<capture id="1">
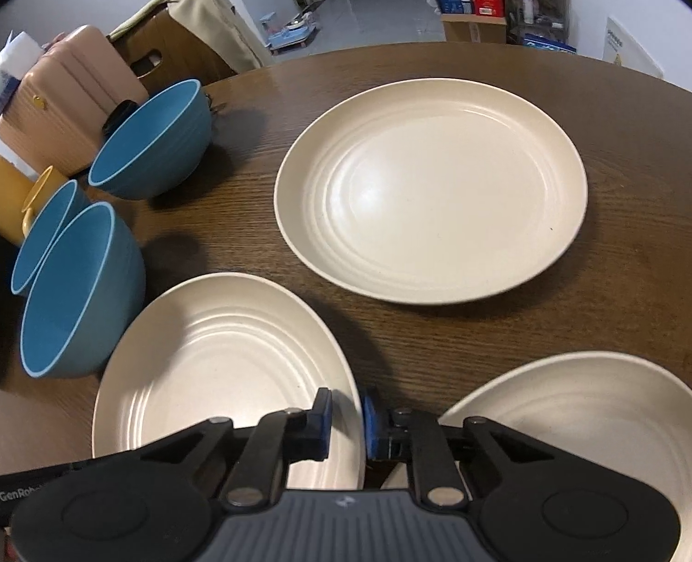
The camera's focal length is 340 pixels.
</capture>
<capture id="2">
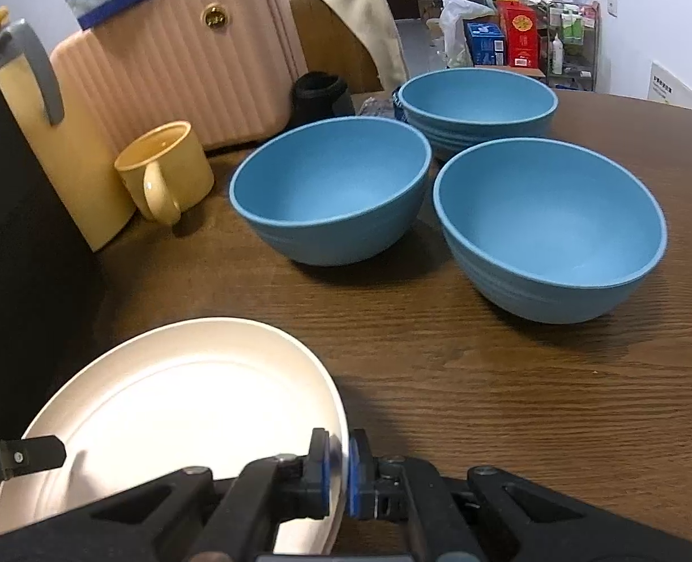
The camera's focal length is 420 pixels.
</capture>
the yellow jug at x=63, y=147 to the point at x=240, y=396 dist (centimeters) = 34.3
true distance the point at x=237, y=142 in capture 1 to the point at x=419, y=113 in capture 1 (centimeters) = 19.0
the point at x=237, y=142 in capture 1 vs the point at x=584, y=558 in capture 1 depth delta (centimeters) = 30.0
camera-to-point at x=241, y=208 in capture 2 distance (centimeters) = 27.4
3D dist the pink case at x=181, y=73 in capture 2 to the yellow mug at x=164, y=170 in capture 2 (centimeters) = 13.3
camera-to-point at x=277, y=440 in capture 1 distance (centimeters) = 7.6
